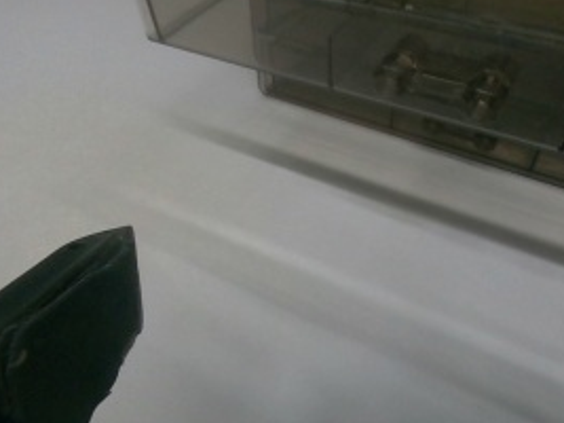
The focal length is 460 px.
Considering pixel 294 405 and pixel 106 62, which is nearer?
pixel 294 405

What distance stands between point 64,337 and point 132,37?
0.313 meters

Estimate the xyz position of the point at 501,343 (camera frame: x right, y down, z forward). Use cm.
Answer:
(7.8, 4.7, 15.6)

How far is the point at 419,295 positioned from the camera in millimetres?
173

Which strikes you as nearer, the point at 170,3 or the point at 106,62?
the point at 170,3

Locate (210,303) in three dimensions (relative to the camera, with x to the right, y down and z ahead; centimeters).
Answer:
(-2.7, 3.5, 17.6)

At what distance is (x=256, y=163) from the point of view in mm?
231

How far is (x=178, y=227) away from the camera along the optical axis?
20.5 cm

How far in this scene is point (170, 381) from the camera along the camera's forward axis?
0.512 ft

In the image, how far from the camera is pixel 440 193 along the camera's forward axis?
0.209 m

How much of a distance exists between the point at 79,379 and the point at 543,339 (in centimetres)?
15.2

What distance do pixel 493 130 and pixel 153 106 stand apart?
0.201 m

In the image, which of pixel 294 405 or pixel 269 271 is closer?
pixel 294 405

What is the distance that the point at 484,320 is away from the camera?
0.535 feet

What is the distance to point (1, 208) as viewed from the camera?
21.9cm

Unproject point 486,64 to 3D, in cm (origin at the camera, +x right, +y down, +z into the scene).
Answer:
(5.3, -3.8, 11.6)

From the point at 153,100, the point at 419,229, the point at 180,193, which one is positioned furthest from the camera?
the point at 153,100

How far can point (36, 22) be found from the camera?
1.184 feet

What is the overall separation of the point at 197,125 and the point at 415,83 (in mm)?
157

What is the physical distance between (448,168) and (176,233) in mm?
132

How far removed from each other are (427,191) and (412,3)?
3.20 inches

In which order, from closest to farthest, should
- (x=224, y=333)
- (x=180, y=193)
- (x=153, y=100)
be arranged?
1. (x=224, y=333)
2. (x=180, y=193)
3. (x=153, y=100)

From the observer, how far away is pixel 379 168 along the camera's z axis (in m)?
0.223
